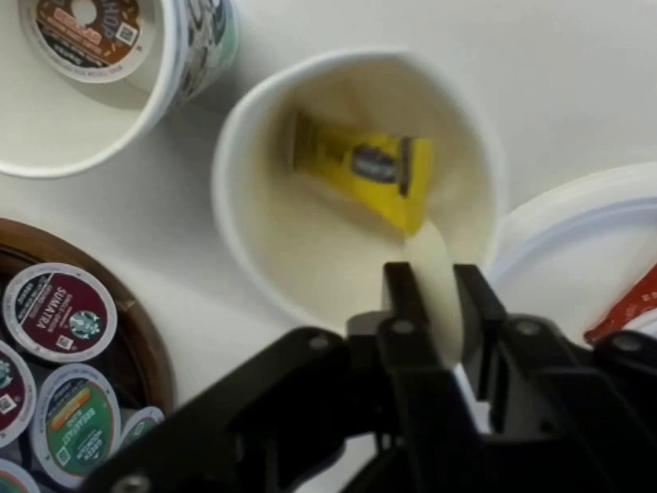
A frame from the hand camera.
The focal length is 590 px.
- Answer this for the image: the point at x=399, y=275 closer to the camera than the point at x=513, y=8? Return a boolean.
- True
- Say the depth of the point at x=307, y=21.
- Its depth is about 26.3 centimetres.
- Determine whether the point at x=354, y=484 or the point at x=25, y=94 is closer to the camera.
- Going with the point at x=354, y=484.
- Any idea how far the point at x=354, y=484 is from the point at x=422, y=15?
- 22.0 centimetres or so.
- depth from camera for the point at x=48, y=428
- The camera is 23.1 centimetres from the point at x=48, y=428.
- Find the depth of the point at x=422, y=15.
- I'd say 25.7 centimetres.
